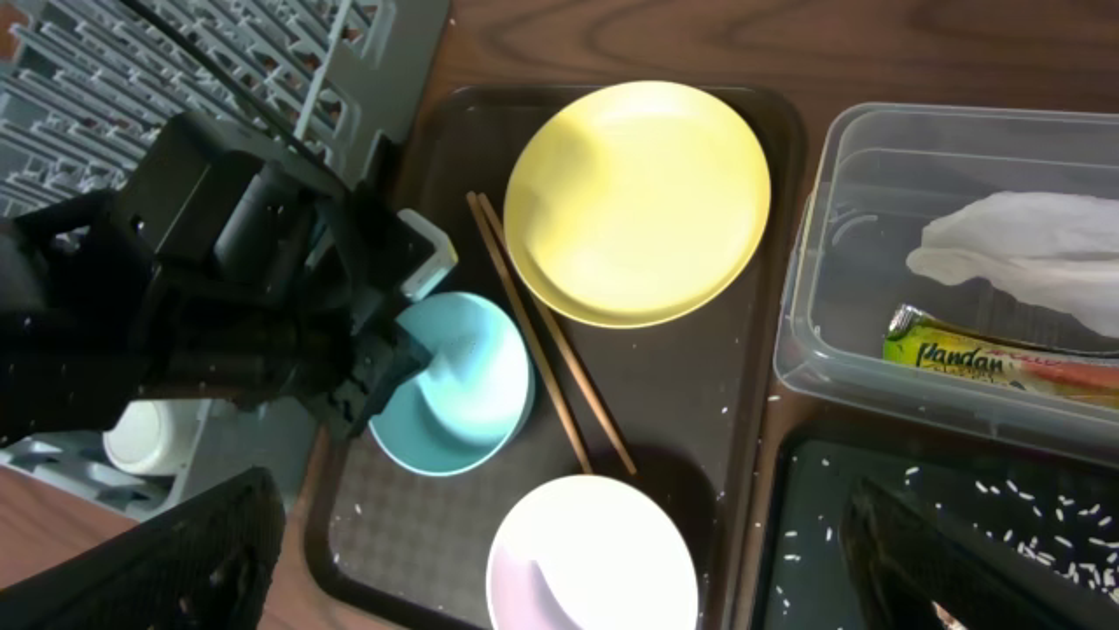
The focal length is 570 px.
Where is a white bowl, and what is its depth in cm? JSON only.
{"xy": [591, 569], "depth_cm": 34.5}
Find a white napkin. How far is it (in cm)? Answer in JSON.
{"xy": [1032, 242], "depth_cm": 30.0}
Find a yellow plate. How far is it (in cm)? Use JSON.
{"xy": [639, 184], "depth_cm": 41.3}
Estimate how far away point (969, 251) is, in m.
0.308
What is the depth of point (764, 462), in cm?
34.1
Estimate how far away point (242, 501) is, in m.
0.089
